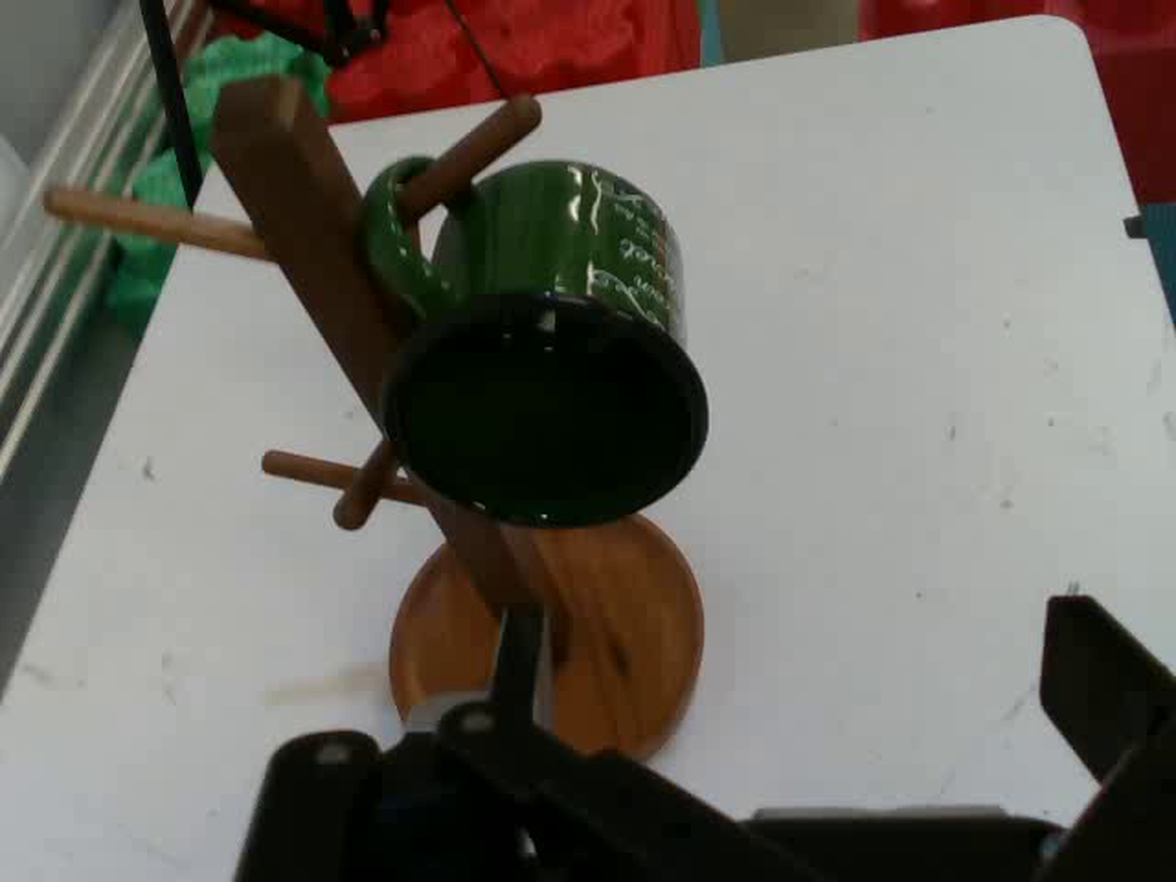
A gripper closing on the green mug needs an opening of about 7.8 cm.
The green mug appears at a camera distance of 32.3 cm.
